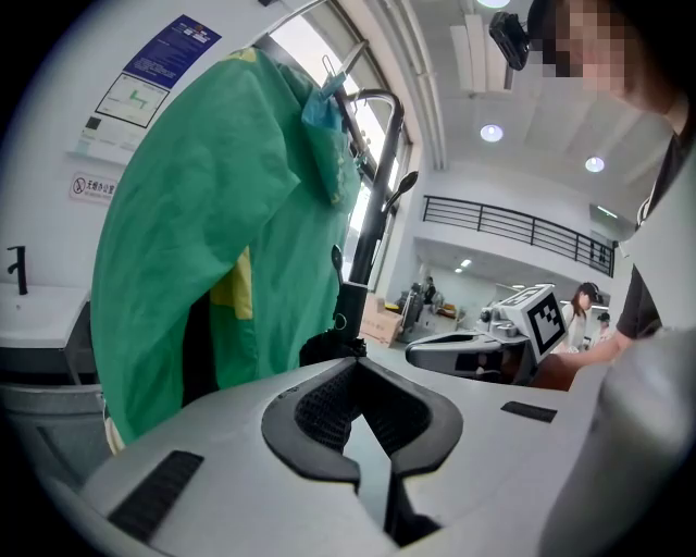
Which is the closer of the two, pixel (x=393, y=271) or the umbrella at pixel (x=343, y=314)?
the umbrella at pixel (x=343, y=314)
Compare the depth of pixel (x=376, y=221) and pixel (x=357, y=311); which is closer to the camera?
pixel (x=357, y=311)
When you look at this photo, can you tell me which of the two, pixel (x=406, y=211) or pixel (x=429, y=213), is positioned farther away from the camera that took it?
pixel (x=429, y=213)
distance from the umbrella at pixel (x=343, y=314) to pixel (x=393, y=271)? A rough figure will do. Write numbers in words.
three hundred forty-one centimetres
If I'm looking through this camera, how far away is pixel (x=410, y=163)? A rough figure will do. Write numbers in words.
three hundred thirty-eight centimetres
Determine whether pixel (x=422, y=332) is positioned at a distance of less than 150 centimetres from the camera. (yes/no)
no
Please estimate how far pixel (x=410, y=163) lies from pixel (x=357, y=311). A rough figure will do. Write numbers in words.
four hundred forty-nine centimetres
